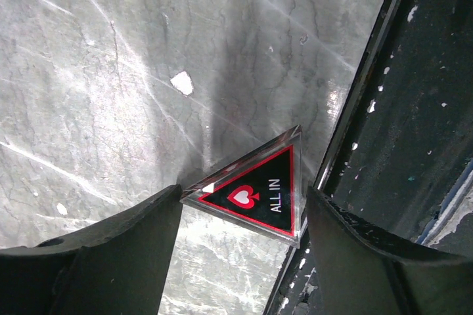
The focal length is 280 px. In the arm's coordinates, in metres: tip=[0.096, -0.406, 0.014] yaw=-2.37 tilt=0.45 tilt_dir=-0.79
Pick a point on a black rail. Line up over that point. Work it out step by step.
Black rail: pixel (423, 132)
Going straight down, the gripper lands at: (243, 192)
Offset right in the image ~ 0.086 m
Offset up in the image ~ 0.035 m
Image right, in the arm's axes = (cos(yaw), sin(yaw)) = (cos(-2.37), sin(-2.37)) = (-0.717, -0.697)
Image up, in the arm's axes = (-sin(yaw), cos(yaw)) = (0.697, -0.717)
Move = offset right * image right + offset up * image up = 0.086 * (-0.717, -0.697) + 0.035 * (0.697, -0.717) = (-0.037, -0.085) m
Goal = tip + move = (0.096, -0.406) + (-0.037, -0.085) = (0.059, -0.491) m
Length of the move = sqrt((-0.037)**2 + (-0.085)**2) = 0.093 m
Lined up already (within 0.02 m)? 0.093 >= 0.02, so no
